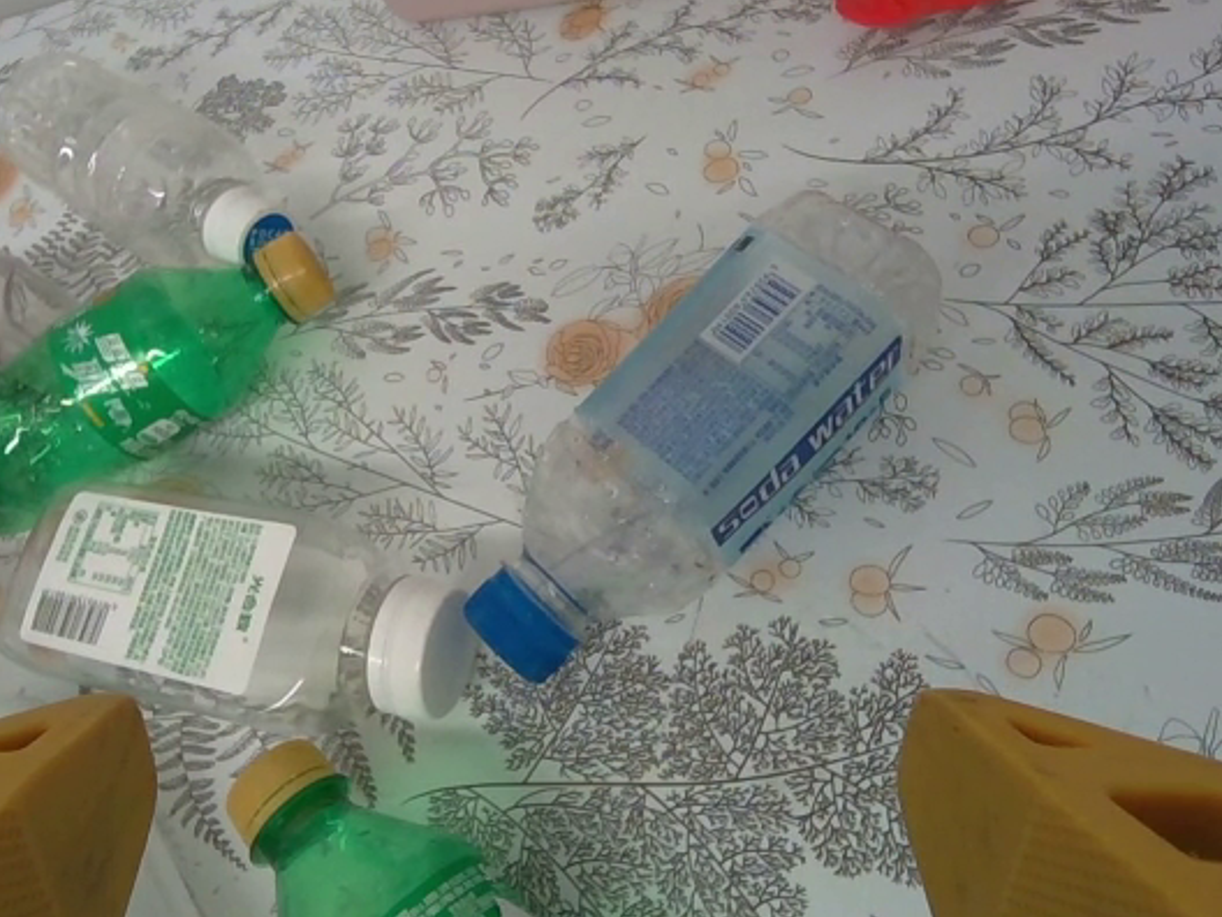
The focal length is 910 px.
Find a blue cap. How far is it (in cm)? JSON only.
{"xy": [505, 614], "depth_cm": 25.1}
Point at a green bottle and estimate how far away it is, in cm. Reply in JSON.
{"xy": [165, 350], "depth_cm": 31.6}
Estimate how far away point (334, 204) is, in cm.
39.3
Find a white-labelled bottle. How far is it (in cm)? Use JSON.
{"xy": [160, 177], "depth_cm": 35.3}
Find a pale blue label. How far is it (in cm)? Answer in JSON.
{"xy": [778, 355], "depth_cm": 24.6}
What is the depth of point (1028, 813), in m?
0.072
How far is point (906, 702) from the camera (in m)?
0.249
